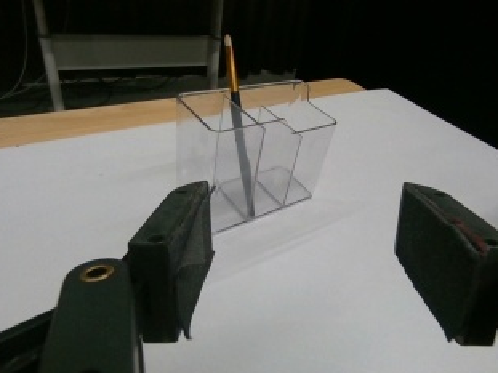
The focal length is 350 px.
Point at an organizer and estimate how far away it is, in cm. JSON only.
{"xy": [252, 148], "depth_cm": 25.6}
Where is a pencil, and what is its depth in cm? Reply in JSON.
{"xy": [245, 170], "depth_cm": 26.7}
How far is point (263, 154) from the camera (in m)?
0.268
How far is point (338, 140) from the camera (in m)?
0.469
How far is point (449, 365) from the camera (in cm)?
23.7
